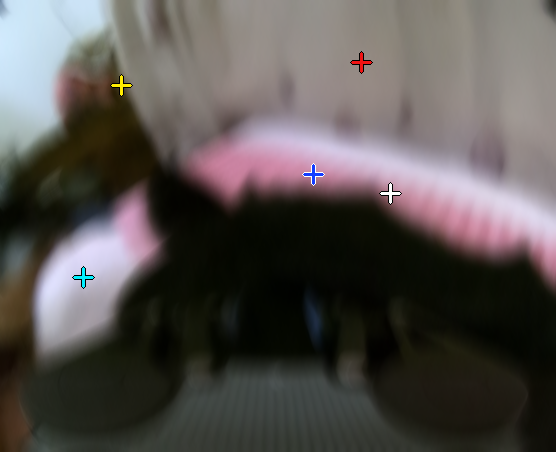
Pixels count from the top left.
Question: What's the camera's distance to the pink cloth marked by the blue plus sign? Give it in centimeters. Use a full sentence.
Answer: The z-distance from the camera to the pink cloth marked by the blue plus sign is 34.2 cm.

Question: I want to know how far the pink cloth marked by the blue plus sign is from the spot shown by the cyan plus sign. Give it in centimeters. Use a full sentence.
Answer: The Euclidean distance from the pink cloth marked by the blue plus sign to the spot shown by the cyan plus sign measures 35.1 cm.

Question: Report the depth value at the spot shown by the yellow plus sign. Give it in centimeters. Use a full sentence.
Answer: The photo places the spot shown by the yellow plus sign at a depth of 70.6 cm.

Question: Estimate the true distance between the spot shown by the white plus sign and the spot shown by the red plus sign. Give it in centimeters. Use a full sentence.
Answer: Between the spot shown by the white plus sign and the spot shown by the red plus sign, the distance is 20.8 cm.

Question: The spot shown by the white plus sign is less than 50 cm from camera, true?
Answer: yes

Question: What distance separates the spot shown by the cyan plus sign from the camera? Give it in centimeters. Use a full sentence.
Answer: Relative to the camera, the spot shown by the cyan plus sign sits at a depth of 28.1 cm.

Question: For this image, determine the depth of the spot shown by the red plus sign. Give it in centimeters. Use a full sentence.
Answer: The range from the camera to the spot shown by the red plus sign is 31.1 cm.

